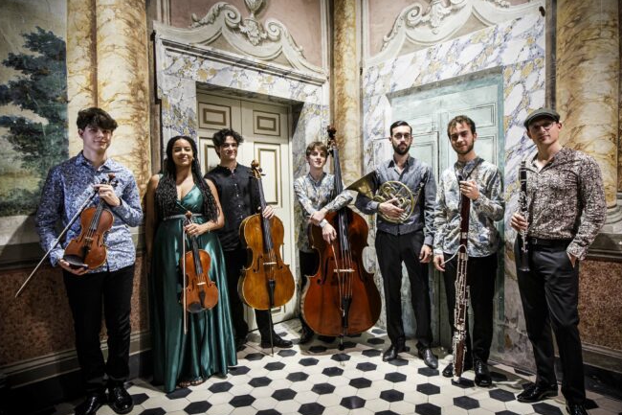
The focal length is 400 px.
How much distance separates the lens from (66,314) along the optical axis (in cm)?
284

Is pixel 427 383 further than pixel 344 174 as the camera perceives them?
No

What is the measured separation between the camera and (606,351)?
2.58m

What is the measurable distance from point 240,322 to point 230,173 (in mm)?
1279

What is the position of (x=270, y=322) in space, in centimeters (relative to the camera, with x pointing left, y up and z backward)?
(33, -93, -327)

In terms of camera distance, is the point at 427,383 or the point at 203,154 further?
the point at 203,154

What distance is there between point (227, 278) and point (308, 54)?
249 cm

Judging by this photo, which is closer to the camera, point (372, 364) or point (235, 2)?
point (372, 364)

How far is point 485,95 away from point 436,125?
484mm

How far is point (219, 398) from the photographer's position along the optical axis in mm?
2722

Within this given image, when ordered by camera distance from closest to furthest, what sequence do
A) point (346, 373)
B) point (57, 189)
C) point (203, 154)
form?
point (57, 189), point (346, 373), point (203, 154)

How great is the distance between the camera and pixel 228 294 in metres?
3.21

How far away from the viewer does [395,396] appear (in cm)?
264

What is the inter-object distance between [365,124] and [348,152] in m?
0.33

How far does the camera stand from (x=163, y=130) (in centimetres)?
326

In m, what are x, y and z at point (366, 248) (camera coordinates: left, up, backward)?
(-0.58, -0.43, -4.16)

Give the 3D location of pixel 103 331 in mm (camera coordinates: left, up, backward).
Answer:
(1489, -891, -2974)

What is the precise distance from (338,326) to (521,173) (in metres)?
1.77

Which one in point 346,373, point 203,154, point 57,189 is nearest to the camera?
point 57,189

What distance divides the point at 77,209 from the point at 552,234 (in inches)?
110

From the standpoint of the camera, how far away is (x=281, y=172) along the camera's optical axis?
430 cm

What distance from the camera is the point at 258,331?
149 inches

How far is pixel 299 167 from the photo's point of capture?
4.32 metres
